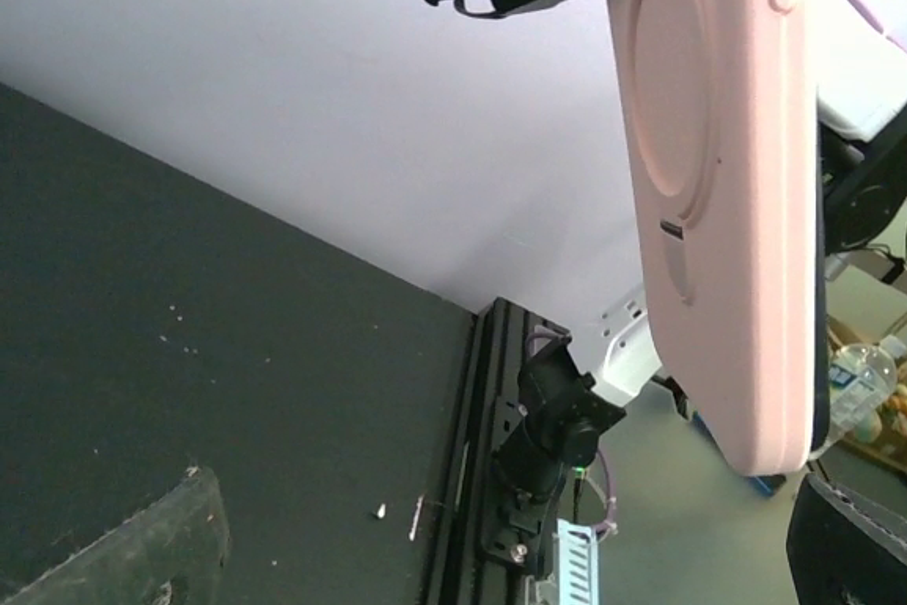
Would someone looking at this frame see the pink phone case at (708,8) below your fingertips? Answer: No.
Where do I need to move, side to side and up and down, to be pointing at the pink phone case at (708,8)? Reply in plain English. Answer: Correction is 3.0 centimeters to the right and 7.1 centimeters up.
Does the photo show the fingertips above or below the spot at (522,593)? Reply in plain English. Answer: In the photo, the fingertips are above the spot at (522,593).
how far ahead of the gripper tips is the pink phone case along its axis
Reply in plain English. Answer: Close to 3.1 centimeters.
